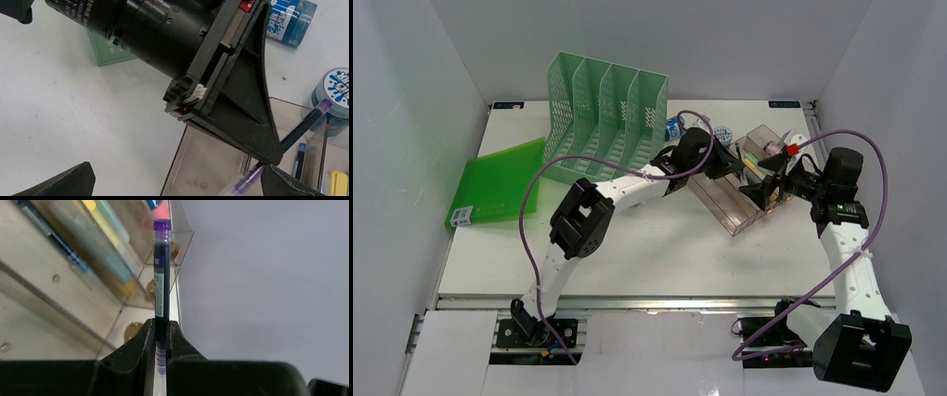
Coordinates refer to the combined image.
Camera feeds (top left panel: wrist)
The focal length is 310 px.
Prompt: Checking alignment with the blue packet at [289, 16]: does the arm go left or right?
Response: right

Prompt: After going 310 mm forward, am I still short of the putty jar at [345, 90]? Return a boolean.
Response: false

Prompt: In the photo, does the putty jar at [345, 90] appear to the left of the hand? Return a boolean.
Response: false

